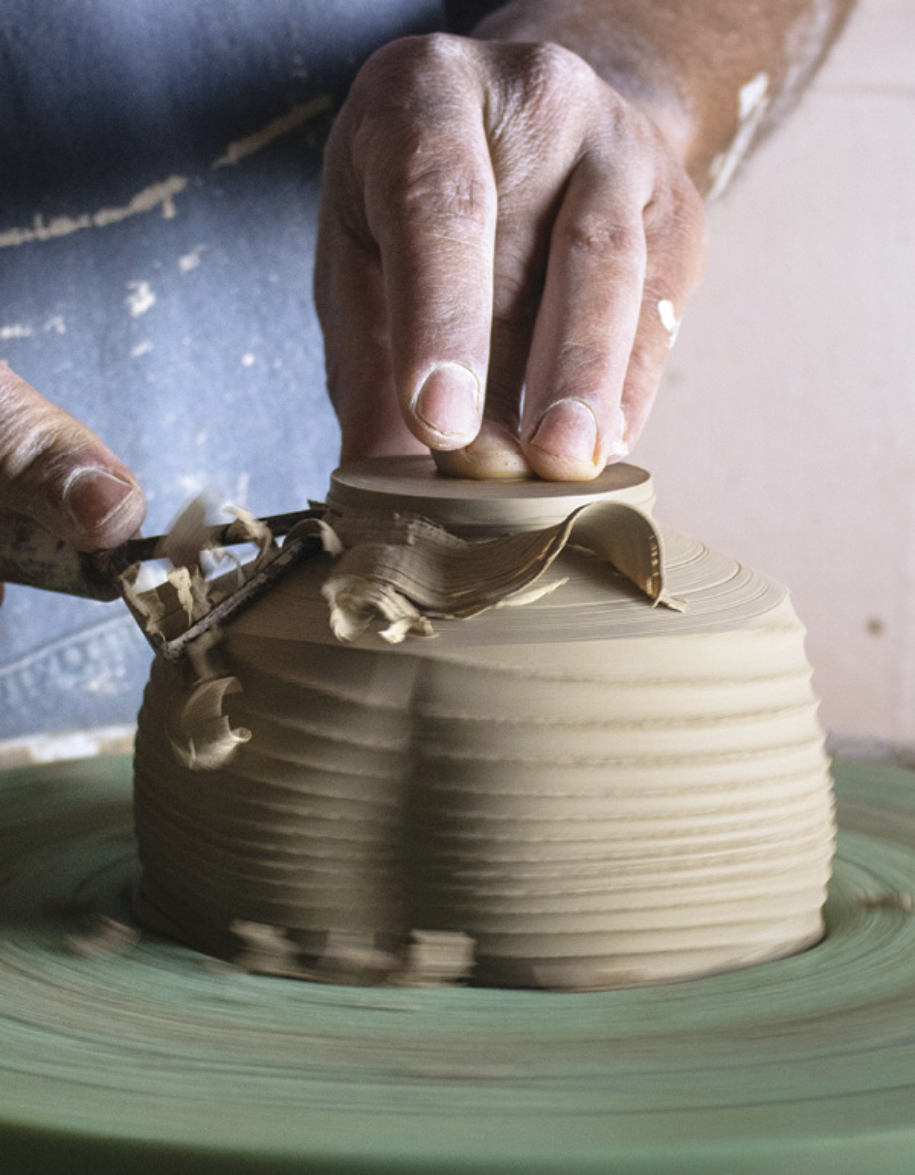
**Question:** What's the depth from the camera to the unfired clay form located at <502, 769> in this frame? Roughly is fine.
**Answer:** Around 0.47 meters.

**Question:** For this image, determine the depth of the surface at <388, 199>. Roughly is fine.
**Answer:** Maybe 0.58 meters.

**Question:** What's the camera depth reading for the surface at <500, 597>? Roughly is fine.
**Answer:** 0.49 meters, roughly.

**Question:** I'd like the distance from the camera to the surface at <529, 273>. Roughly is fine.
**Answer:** Estimated at 0.61 meters.

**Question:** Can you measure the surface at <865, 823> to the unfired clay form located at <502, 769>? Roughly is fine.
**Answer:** They're about 0.17 meters apart.

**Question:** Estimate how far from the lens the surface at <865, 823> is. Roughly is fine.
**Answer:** It's about 0.60 meters away.

